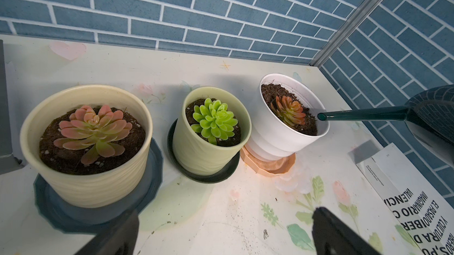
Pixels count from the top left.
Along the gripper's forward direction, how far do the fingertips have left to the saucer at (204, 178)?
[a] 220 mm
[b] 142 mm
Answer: b
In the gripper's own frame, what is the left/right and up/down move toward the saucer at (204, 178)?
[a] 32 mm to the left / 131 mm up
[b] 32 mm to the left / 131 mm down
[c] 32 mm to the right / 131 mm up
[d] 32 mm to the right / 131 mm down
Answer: b
